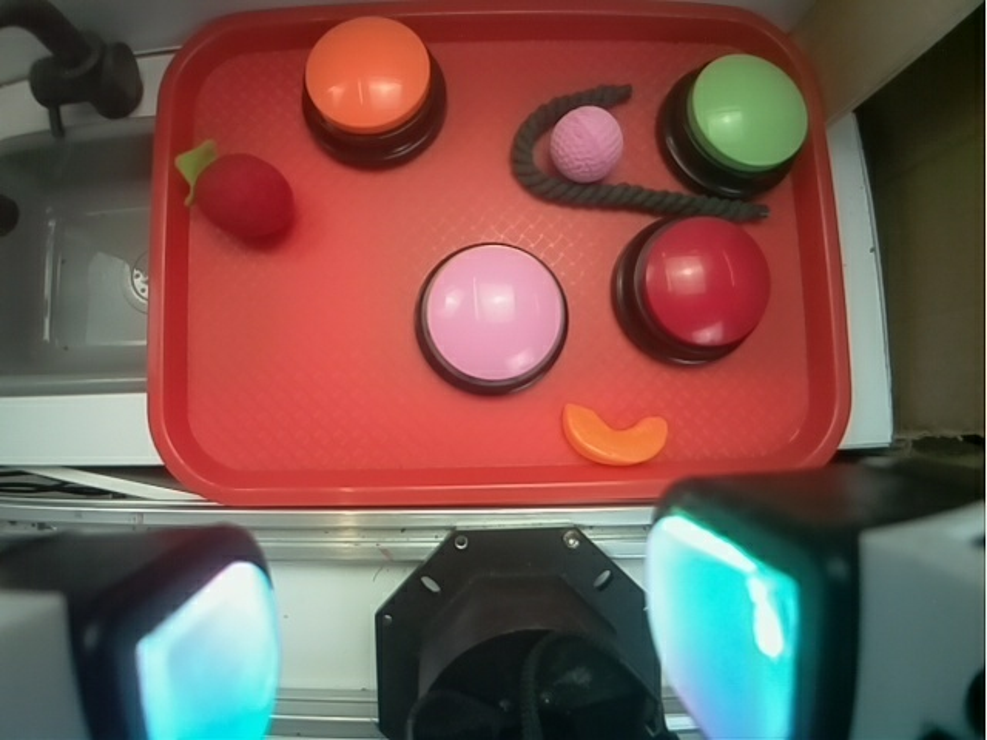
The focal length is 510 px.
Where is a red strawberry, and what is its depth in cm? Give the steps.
Position in the image: (244, 196)
Edge pixels: (177, 162), (292, 220)
Size in pixels = √((292 - 177)² + (220 - 162)²) = 129 px
Actual size ≈ 7.4 cm
Depth = focal length × actual size / size in pixels = 510 × 7.4 / 129 = 29.3 cm
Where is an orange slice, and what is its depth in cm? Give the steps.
Position in the image: (616, 438)
Edge pixels: (564, 430), (663, 445)
Size in pixels = √((663 - 564)² + (445 - 430)²) = 100 px
Actual size ≈ 5.8 cm
Depth = focal length × actual size / size in pixels = 510 × 5.8 / 100 = 29.6 cm
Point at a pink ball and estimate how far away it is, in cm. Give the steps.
Position in the image: (586, 145)
Edge pixels: (548, 144), (623, 144)
Size in pixels = 623 - 548 = 75 px
Actual size ≈ 4.1 cm
Depth = focal length × actual size / size in pixels = 510 × 4.1 / 75 = 27.9 cm
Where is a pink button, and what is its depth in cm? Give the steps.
Position in the image: (495, 315)
Edge pixels: (492, 244), (492, 393)
Size in pixels = 393 - 244 = 149 px
Actual size ≈ 8.0 cm
Depth = focal length × actual size / size in pixels = 510 × 8.0 / 149 = 27.4 cm
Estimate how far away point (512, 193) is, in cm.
30.4
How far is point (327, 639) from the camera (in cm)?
28.4
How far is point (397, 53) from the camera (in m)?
0.275
